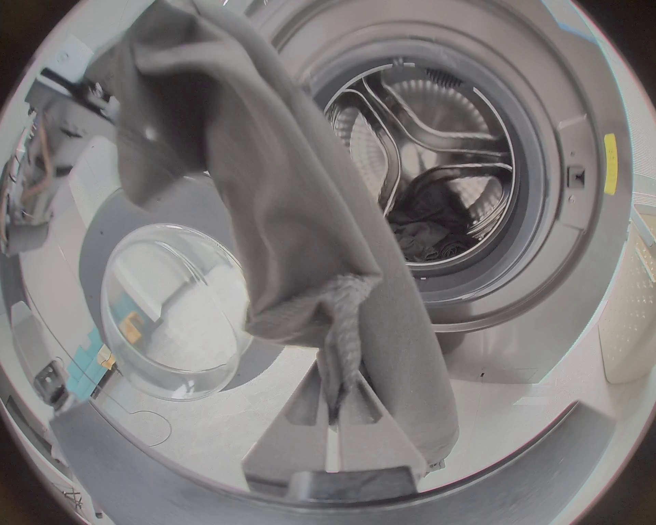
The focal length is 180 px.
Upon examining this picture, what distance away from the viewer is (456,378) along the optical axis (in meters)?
0.328

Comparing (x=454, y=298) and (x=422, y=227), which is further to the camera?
(x=422, y=227)

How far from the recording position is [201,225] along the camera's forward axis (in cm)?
22.6

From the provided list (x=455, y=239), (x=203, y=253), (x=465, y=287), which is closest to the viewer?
(x=465, y=287)

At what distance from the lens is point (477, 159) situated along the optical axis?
286 millimetres

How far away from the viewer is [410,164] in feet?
1.194

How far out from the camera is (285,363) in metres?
0.625

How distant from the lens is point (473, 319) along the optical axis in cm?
21.1

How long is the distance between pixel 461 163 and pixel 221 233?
0.497 meters

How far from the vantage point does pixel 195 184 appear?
20.8cm

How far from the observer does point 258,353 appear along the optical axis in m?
0.313

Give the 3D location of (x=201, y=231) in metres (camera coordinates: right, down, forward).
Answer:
(-0.189, -0.045, 0.229)

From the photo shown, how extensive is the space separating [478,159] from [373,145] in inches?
9.81

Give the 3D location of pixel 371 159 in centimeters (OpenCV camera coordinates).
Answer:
(11.0, -26.4, 41.0)

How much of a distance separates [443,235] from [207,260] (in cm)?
46.1

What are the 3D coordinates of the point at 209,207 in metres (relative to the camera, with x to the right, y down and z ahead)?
(-0.174, -0.080, 0.225)

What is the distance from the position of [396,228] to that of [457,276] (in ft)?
0.732

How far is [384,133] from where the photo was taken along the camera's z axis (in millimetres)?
347

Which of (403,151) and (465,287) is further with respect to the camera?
(403,151)

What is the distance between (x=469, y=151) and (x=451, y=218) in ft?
0.525

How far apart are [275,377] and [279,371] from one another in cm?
2.9

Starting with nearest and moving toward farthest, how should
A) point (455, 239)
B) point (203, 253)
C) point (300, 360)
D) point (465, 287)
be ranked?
1. point (465, 287)
2. point (203, 253)
3. point (455, 239)
4. point (300, 360)

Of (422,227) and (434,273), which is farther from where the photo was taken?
(422,227)
